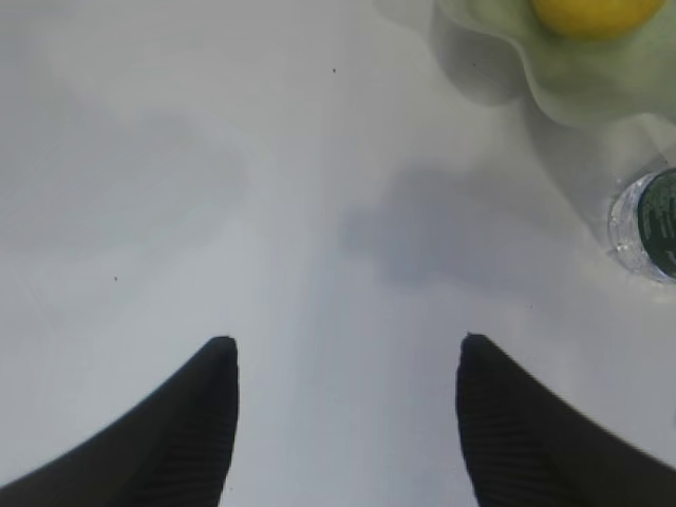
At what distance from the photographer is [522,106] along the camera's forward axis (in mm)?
274

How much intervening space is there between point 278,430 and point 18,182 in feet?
0.559

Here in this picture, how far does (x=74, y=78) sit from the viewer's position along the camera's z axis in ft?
0.843

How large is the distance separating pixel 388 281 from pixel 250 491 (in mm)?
116

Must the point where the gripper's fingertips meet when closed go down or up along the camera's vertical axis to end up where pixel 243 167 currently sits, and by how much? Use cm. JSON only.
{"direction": "up", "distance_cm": 6.6}

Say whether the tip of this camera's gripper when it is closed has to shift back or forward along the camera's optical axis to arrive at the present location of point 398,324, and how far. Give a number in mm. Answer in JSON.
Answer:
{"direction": "forward", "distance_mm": 135}

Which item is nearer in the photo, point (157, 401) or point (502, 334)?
point (157, 401)

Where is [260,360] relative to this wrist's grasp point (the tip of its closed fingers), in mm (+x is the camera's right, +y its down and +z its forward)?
(-39, 28, 128)

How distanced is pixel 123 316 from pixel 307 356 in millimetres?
89

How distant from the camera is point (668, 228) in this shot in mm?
225

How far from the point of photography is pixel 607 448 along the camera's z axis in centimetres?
7.5

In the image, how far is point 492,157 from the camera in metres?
0.269

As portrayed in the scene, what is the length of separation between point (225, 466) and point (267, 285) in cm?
14.6

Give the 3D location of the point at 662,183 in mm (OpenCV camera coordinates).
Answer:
(146, -24, 236)

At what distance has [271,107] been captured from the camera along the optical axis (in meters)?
0.263

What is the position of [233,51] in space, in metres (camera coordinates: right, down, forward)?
(-0.053, -0.094, 0.265)

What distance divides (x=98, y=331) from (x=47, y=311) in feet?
0.083

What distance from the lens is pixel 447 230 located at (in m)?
0.263

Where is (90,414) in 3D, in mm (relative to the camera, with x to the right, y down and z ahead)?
(-113, 82, 240)

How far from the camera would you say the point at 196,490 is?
0.297 feet

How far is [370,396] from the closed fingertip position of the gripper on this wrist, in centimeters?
13.9

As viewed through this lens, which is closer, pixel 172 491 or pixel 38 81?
pixel 172 491

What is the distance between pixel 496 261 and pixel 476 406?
16.8 centimetres

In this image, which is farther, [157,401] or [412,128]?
[412,128]

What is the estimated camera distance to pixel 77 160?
0.829 feet
